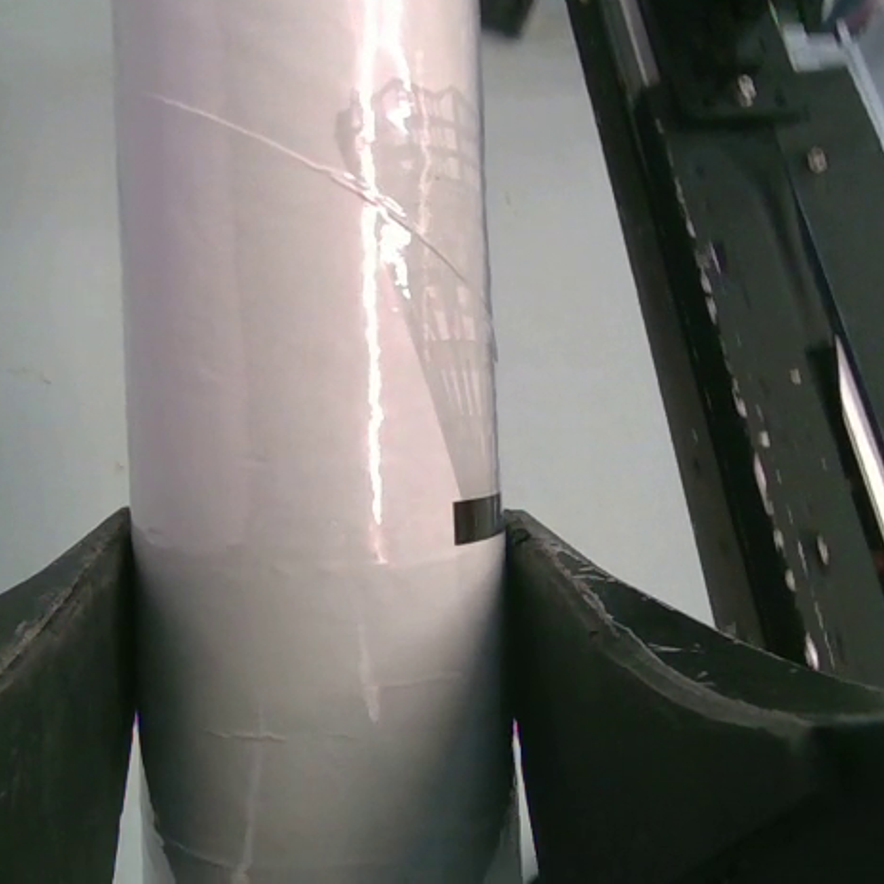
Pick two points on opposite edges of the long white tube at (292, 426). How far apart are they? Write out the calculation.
Real size: about 5.3 cm
Endpoints: (130, 433), (493, 418)
Size in pixels = sqrt((493 - 130)^2 + (433 - 418)^2) = 363 px
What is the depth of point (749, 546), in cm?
35.5
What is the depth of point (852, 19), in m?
0.469
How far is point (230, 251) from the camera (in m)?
0.110
